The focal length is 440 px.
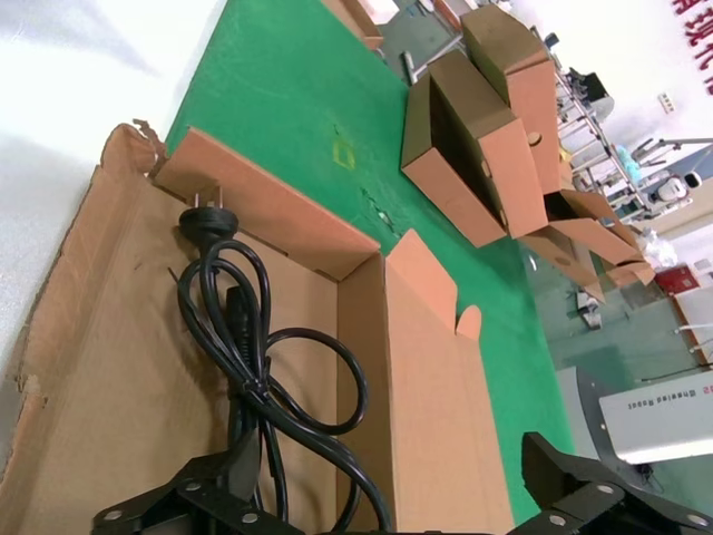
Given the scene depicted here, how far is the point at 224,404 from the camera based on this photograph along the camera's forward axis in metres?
0.266

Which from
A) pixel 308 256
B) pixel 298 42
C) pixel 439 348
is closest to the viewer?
pixel 308 256

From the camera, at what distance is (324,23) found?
0.629m

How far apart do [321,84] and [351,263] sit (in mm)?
278

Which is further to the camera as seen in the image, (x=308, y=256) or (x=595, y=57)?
(x=595, y=57)

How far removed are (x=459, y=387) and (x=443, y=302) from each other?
0.089m

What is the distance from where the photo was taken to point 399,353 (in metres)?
0.336

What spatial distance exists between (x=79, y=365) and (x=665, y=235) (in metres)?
6.661

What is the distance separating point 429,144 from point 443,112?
0.395 ft

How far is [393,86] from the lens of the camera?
0.713 meters

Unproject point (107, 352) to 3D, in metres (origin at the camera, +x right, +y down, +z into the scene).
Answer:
(-0.132, 0.043, 0.228)

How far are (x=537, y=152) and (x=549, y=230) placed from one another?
13.0 cm

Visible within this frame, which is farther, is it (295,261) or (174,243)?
(295,261)

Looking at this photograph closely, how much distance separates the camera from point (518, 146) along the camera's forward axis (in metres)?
0.502

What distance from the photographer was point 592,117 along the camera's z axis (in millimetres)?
3955

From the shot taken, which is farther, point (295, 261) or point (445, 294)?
point (445, 294)

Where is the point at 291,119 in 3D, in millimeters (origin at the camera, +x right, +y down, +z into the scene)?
(-70, -156, 454)

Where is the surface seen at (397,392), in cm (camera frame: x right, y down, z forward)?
(2.7, 8.7, 31.0)

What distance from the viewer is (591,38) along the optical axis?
4137 millimetres

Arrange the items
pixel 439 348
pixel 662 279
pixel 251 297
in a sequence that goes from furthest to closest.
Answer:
1. pixel 662 279
2. pixel 439 348
3. pixel 251 297

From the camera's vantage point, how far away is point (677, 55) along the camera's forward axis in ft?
13.539

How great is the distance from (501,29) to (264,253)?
0.436 metres

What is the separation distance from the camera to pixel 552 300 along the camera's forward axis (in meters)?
3.246
